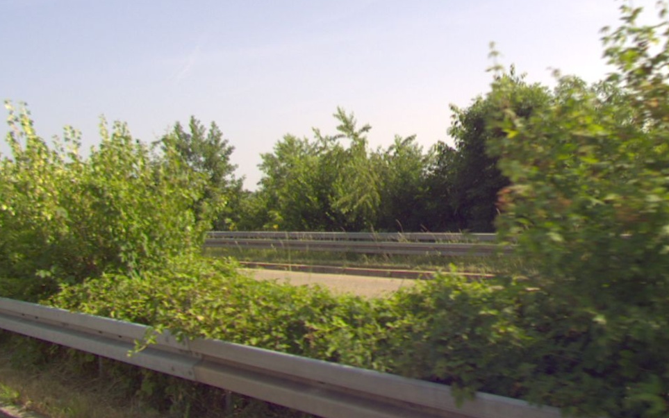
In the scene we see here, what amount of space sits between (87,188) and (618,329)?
7.03 metres

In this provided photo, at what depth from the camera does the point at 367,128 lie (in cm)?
2426

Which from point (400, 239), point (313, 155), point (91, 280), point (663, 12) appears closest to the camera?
point (663, 12)

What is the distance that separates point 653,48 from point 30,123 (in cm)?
548

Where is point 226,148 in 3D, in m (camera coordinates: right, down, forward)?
(-5.60, -3.15, 38.14)

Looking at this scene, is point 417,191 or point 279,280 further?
point 417,191

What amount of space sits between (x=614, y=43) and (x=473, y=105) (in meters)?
21.5

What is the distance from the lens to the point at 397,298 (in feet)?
47.1

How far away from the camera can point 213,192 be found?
7512 mm

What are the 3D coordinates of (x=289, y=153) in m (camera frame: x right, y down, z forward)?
(-2.12, -2.69, 35.05)

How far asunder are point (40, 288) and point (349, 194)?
1760 cm

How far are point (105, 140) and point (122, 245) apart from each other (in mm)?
1061

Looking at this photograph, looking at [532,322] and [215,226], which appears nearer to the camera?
[215,226]

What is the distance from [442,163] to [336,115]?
4.46 meters

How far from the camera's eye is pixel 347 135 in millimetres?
25076

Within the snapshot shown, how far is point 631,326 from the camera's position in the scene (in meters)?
9.65

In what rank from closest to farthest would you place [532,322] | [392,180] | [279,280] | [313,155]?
[279,280] < [532,322] < [392,180] < [313,155]

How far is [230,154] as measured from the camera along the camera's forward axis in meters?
37.7

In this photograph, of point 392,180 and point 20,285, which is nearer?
point 20,285

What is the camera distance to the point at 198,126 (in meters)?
37.1

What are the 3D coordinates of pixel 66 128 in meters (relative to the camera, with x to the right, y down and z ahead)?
(-2.41, -0.71, 6.75)

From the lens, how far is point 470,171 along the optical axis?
763 inches

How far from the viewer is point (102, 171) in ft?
21.6
